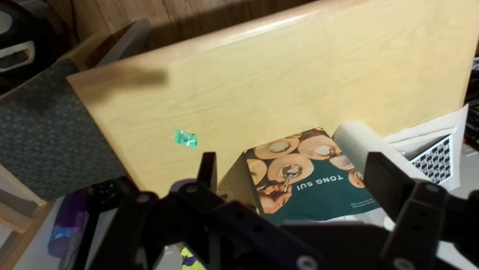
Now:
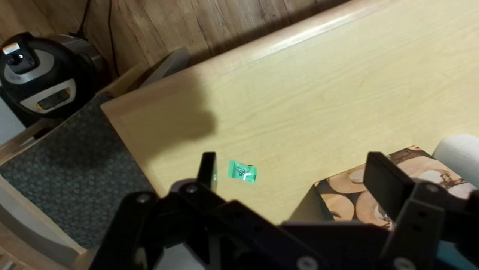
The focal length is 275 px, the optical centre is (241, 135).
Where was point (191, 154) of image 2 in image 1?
[144, 123]
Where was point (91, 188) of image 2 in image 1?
[52, 147]
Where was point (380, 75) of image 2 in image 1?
[295, 72]
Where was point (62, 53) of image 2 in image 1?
[20, 14]
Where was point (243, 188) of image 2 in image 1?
[186, 152]
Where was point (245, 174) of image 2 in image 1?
[188, 141]
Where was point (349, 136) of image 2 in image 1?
[271, 116]
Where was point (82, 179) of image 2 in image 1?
[43, 137]
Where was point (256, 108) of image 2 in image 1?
[199, 90]
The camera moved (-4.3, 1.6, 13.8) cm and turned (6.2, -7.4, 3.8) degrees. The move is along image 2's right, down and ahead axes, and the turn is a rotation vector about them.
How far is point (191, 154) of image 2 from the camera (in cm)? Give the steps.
Same point in image 1: (144, 123)
Lens distortion: small
Without the rotation = (144, 123) rotated by (-6.2, 7.4, -3.8) degrees = (183, 158)
Disparity in x = 183 - 191 = -8 px, too small to triangulate
Estimated depth ≈ 48.6 cm
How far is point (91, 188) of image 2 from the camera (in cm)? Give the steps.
Same point in image 1: (52, 147)
Lens distortion: small
Without the rotation = (52, 147) rotated by (-6.2, 7.4, -3.8) degrees = (100, 186)
Disparity in x = 100 - 91 = 9 px, too small to triangulate
Estimated depth ≈ 81.7 cm
